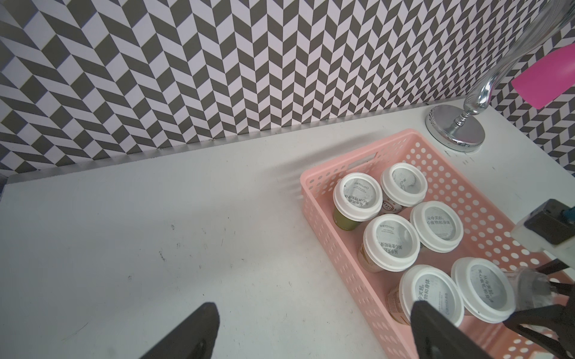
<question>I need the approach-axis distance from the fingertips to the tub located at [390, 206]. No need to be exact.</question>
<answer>about 22cm</answer>
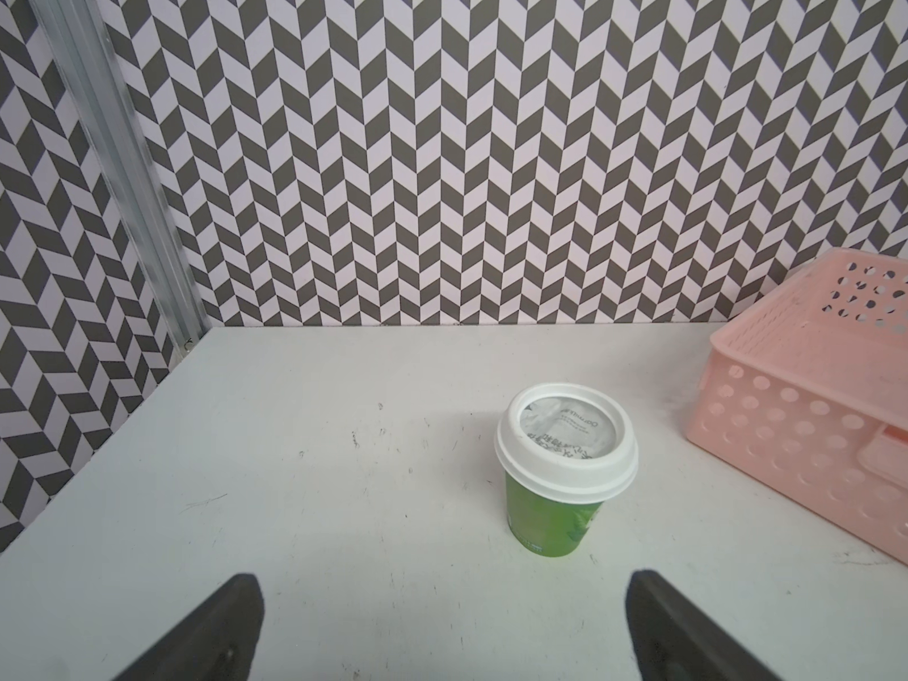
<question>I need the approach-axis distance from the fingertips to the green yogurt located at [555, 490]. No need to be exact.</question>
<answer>about 7cm</answer>
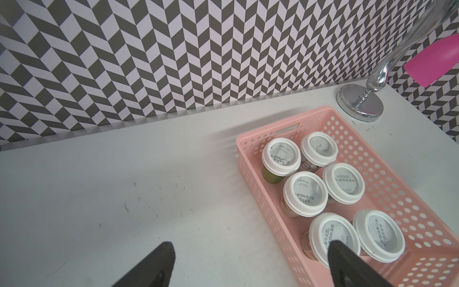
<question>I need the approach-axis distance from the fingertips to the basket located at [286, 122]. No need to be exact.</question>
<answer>about 26cm</answer>
